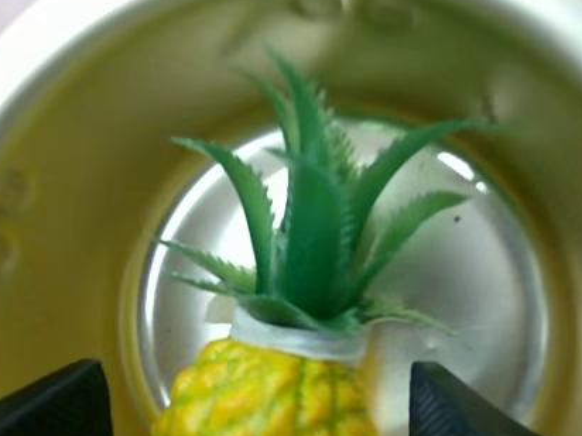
The spot at pixel (62, 336) sits 153 millimetres from the camera.
The distance from the camera to the spot at pixel (223, 184) is 170 millimetres.
The range from the camera to the spot at pixel (20, 274) is 138 millimetres.
The z-distance from the camera to the spot at pixel (390, 140) is 157 millimetres.
The straight-line distance between the spot at pixel (62, 336) and the spot at pixel (122, 143) is 56 millimetres.
The camera is separated from the spot at pixel (69, 306) by 155 millimetres.
Measured point to point, the spot at pixel (20, 274) and the spot at pixel (223, 184) are 61 millimetres apart.
